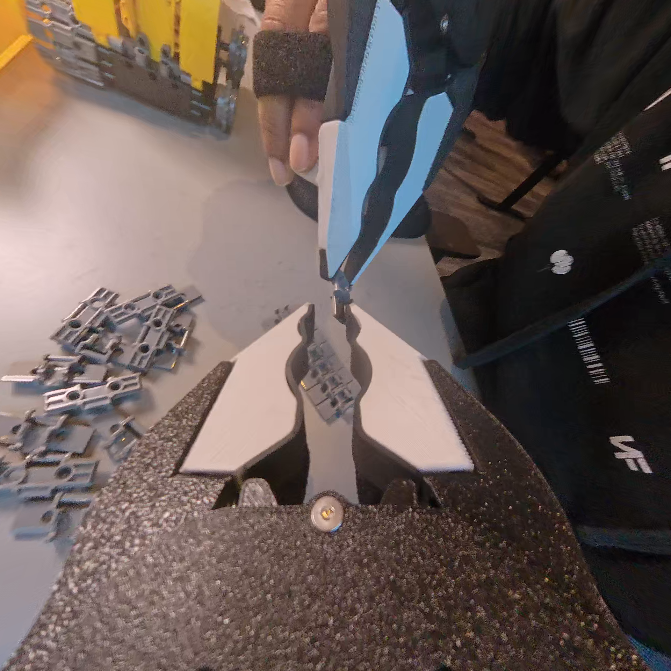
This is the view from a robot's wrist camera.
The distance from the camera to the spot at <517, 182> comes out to 112.8 in.
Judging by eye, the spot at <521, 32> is 9.7 in from the camera.
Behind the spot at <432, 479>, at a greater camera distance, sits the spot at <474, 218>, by 81.3 in.
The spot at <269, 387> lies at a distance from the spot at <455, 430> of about 2.1 in.
